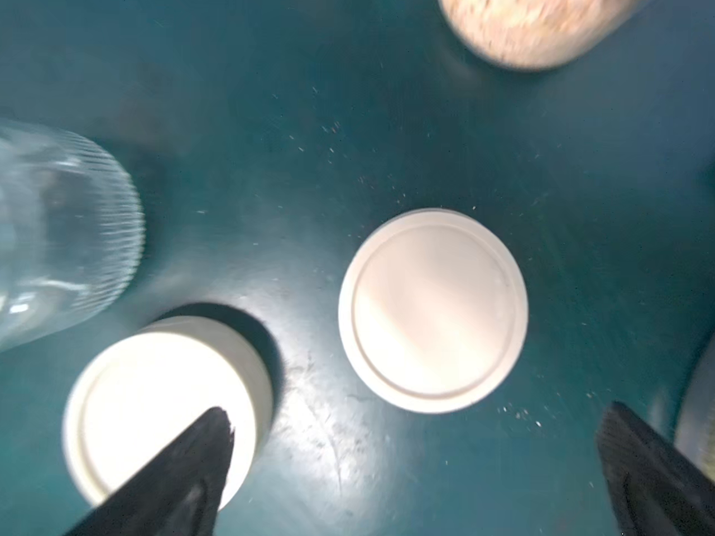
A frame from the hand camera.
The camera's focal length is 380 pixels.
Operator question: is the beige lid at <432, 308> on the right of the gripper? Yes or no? Yes.
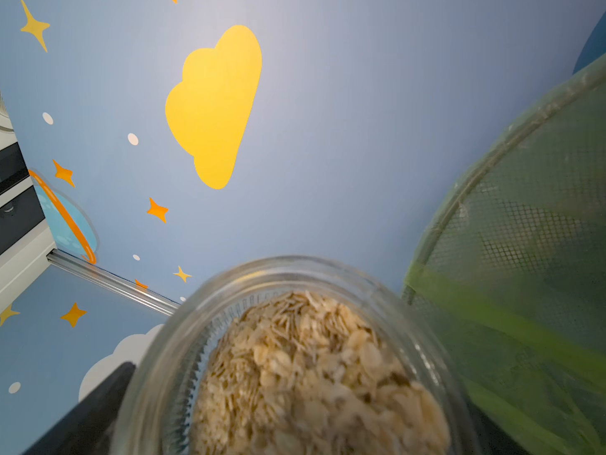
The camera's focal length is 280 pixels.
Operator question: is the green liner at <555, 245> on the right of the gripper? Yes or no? Yes.
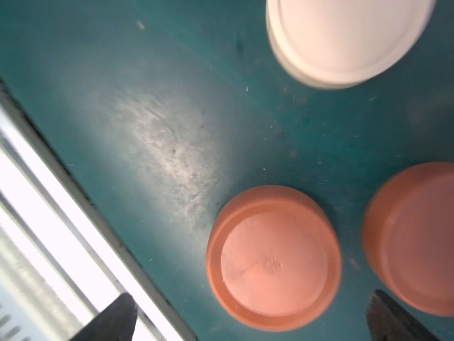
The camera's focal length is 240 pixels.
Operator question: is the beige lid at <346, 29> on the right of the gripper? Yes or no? Yes.
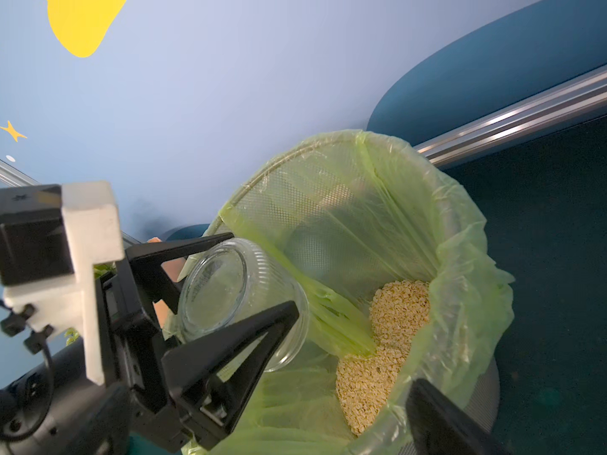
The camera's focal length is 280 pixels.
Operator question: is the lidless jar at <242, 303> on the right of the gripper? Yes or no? No.
